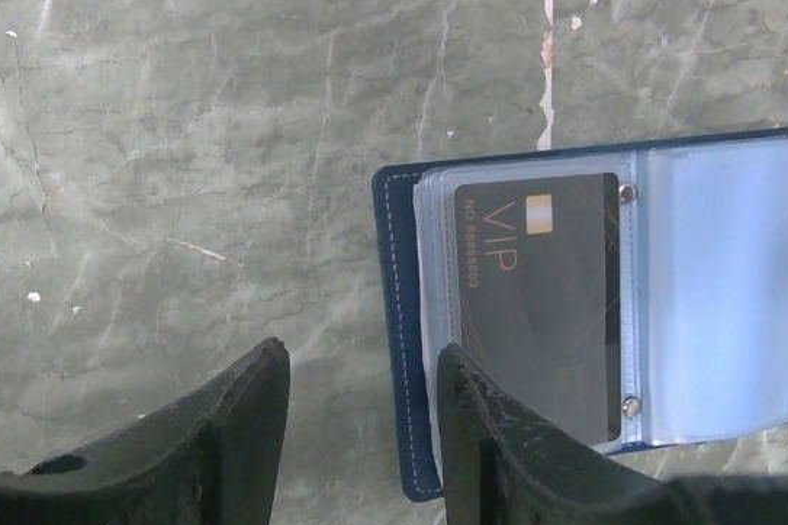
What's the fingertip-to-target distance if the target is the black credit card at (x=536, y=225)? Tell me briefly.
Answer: Estimated at 6.8 cm.
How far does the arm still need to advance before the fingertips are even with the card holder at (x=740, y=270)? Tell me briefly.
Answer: Something like 4.9 cm.
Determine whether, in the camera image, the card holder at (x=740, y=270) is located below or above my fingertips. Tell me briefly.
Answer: The card holder at (x=740, y=270) appears above the fingertips in the camera image.
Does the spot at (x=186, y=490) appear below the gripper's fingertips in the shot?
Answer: Yes.
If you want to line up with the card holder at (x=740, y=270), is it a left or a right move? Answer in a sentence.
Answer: I'd say right.
